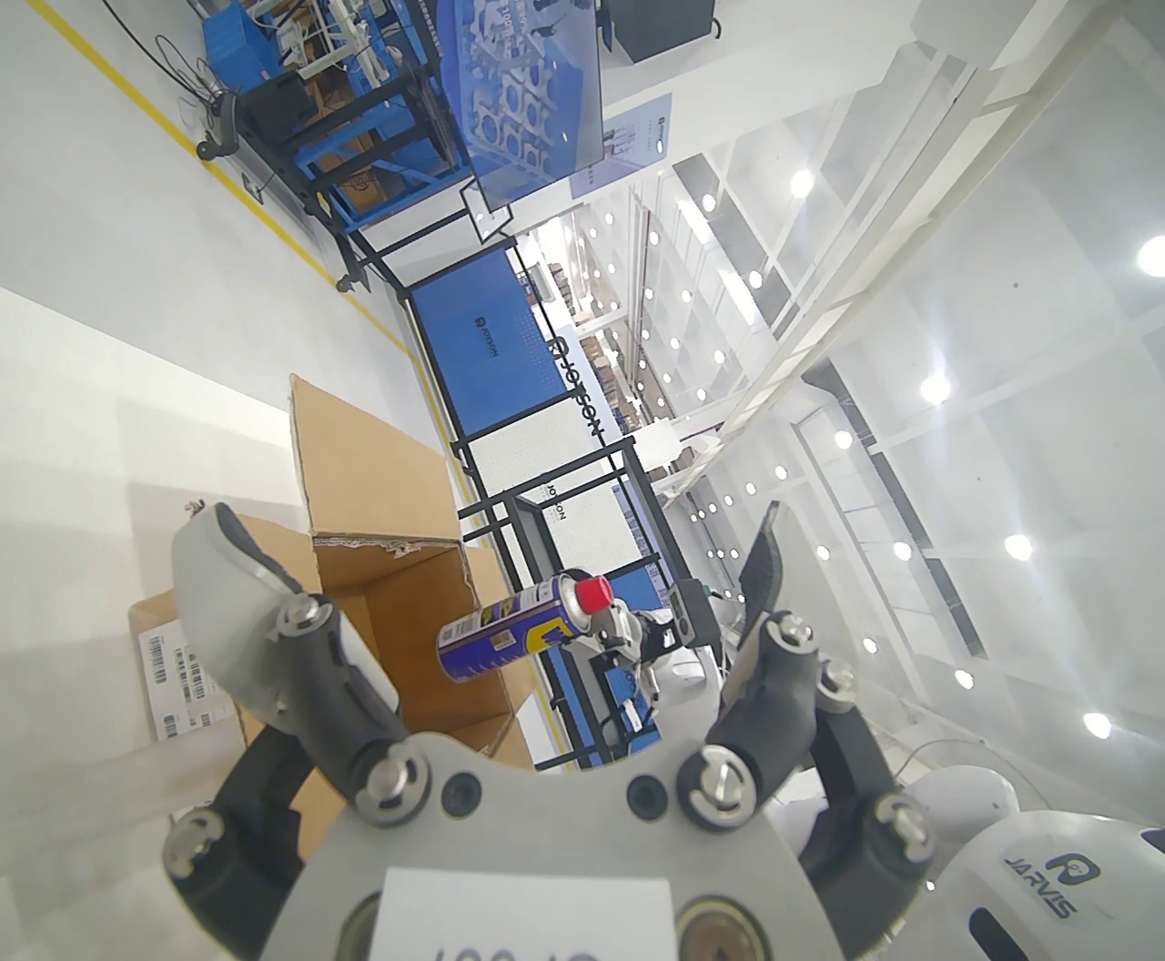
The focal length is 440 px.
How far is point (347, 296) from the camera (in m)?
2.67
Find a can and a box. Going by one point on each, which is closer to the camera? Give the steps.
Can: at (552, 612), depth ≈ 41.9 cm
Box: at (369, 529), depth ≈ 36.7 cm
Compare the depths: 36.7 < 41.9
Answer: box
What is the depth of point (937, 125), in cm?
356.2
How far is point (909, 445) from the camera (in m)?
4.41
